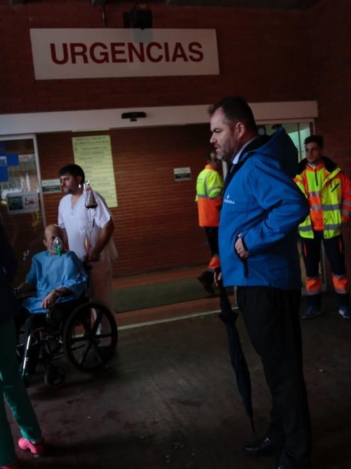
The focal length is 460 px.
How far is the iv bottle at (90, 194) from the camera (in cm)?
431.2
